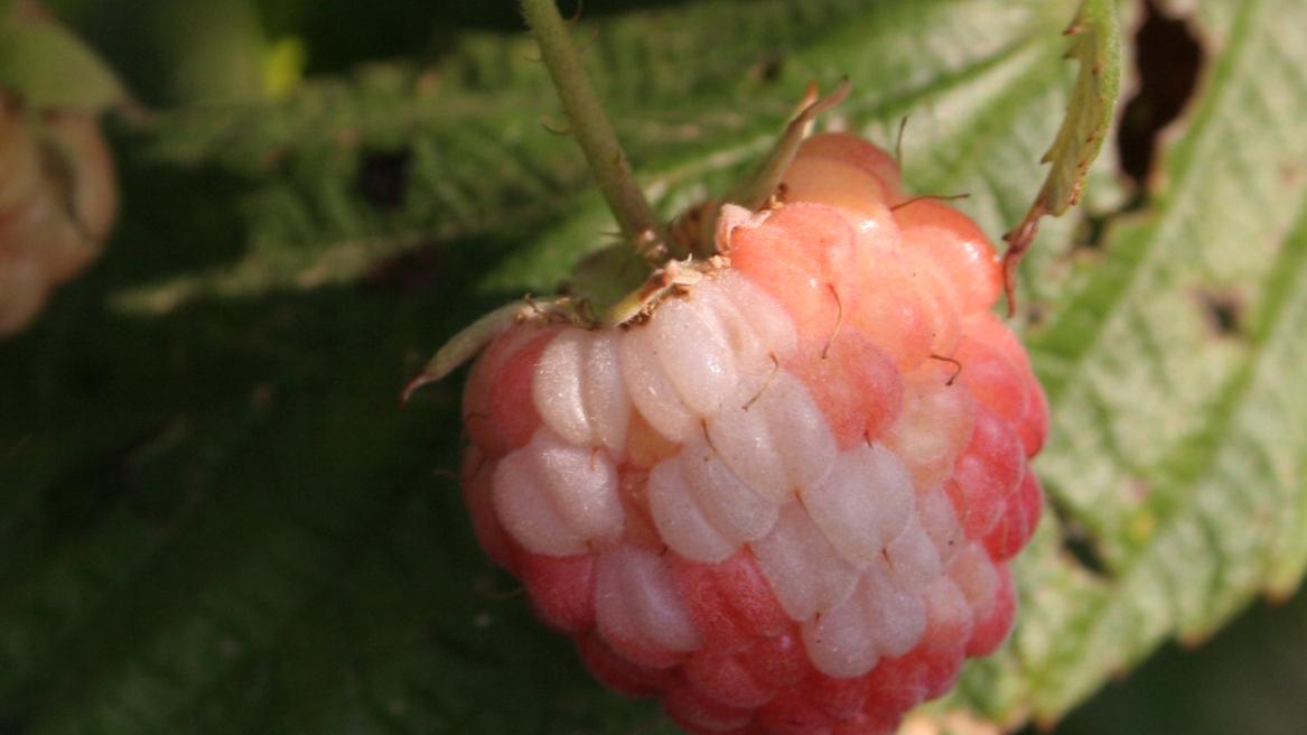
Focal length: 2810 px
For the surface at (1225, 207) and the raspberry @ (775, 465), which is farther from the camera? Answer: surface at (1225, 207)
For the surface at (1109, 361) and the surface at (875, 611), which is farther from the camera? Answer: surface at (1109, 361)
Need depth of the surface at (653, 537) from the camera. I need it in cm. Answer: 8.8
